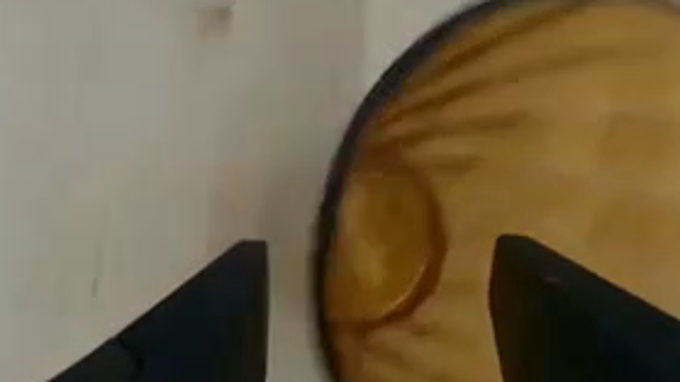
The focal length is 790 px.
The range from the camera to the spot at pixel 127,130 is 0.262m.
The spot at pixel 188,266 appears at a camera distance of 0.266m.
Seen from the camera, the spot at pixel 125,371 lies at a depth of 0.070m.
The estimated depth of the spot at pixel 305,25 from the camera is 0.280m.
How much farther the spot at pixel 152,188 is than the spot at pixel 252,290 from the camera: 0.169m.
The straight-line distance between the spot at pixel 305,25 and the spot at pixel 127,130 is 0.073m.
